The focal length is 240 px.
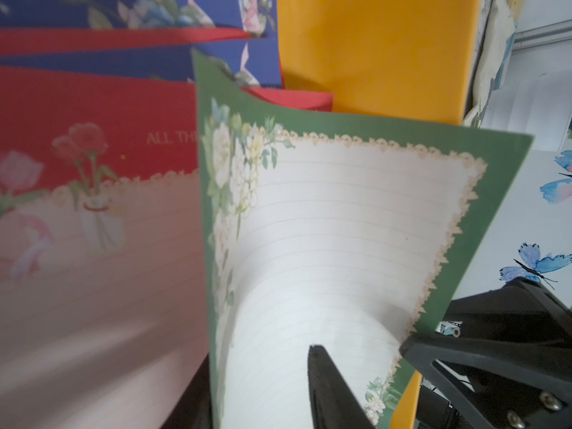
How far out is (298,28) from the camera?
4.28 inches

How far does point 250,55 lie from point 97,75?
52mm

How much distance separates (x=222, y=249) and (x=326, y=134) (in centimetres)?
6.4

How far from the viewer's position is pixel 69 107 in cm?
6.0

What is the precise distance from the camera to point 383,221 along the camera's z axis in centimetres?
11.9

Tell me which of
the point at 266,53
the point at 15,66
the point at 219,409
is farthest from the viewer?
the point at 266,53

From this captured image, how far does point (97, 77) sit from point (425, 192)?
0.127m

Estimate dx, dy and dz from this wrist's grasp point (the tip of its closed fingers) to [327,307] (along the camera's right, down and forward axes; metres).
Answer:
(0.030, -0.005, 0.037)

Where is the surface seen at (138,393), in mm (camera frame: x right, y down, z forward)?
(-62, 71, 95)

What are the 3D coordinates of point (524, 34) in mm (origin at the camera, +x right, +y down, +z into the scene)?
(569, -405, 635)

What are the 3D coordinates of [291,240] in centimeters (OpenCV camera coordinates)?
(0.2, 1.2, 11.5)

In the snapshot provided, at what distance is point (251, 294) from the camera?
4.20 inches

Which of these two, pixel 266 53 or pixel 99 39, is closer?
pixel 99 39

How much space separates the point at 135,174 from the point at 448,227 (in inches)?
5.15

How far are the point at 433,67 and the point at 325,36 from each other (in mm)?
47

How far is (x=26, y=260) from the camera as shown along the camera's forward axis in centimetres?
6.0

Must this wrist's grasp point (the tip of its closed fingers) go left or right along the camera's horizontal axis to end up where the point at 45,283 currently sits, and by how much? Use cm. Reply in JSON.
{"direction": "left", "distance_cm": 6.3}

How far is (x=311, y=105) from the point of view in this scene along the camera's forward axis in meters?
0.109

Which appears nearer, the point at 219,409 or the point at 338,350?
the point at 219,409

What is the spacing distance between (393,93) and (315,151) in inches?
1.69

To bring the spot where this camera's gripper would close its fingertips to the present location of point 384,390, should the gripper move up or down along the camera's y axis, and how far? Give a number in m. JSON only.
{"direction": "down", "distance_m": 0.048}

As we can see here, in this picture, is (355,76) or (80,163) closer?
(80,163)

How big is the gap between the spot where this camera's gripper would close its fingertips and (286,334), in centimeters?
3.2

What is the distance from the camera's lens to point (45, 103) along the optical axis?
0.186 feet

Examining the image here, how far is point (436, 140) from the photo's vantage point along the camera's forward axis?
106 millimetres

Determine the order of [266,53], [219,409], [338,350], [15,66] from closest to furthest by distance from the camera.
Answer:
[15,66] → [219,409] → [266,53] → [338,350]

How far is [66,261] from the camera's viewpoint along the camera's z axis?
0.068 m
